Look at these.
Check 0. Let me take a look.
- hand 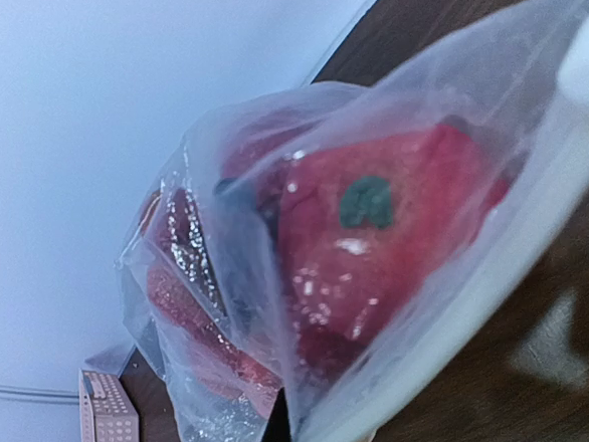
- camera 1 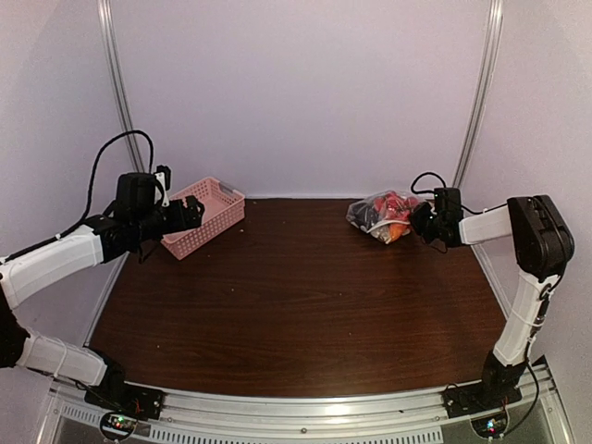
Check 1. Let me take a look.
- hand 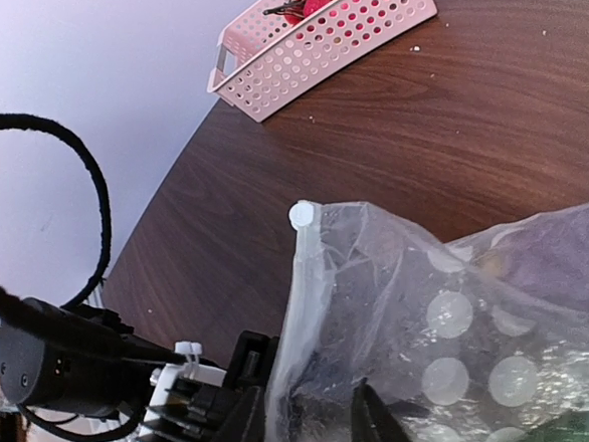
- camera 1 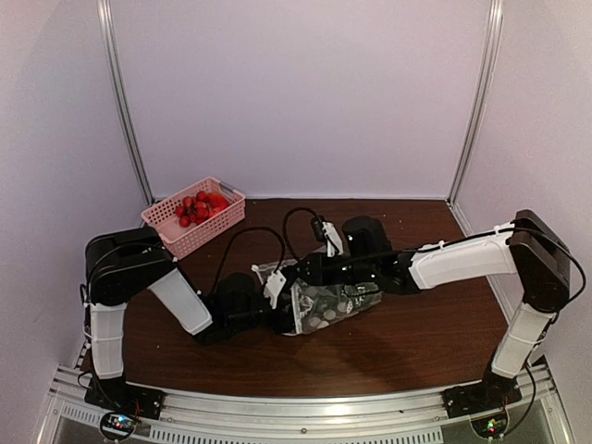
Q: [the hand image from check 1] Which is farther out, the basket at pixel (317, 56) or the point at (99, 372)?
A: The basket at pixel (317, 56)
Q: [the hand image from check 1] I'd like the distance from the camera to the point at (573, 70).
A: 191 mm
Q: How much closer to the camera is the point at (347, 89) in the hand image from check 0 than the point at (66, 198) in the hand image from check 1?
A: 305 mm
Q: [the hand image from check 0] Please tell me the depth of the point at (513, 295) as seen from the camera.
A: 124 mm
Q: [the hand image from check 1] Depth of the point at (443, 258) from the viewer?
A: 188 mm
